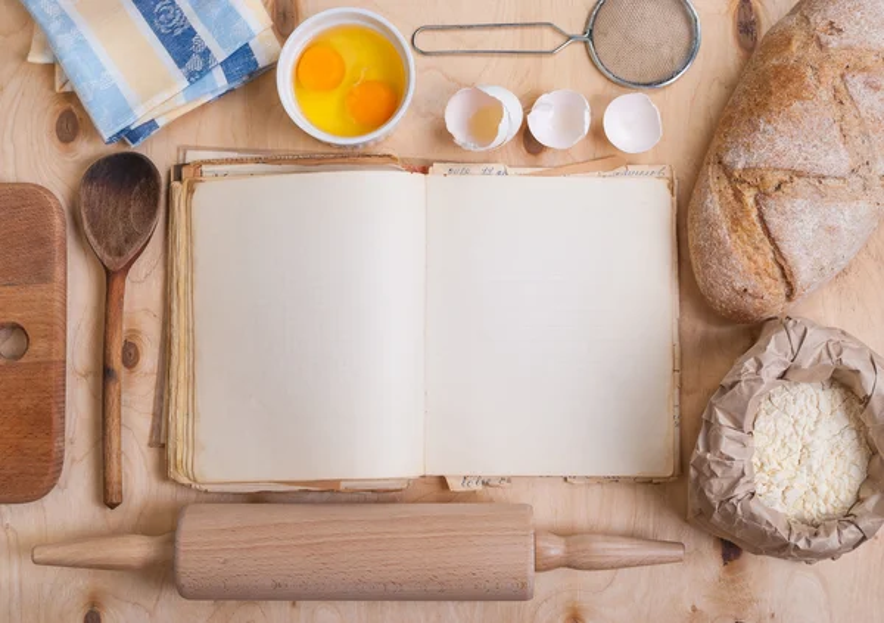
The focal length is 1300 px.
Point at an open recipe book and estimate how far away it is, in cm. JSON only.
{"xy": [420, 326], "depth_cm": 88.0}
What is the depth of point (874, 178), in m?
0.84
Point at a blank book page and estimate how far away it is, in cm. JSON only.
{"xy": [308, 326], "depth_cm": 86.9}
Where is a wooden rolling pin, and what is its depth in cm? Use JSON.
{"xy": [360, 553], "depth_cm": 84.2}
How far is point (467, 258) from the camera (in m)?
0.89
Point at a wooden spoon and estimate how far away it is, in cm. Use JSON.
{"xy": [118, 249], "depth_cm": 88.4}
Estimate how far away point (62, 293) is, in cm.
88.9
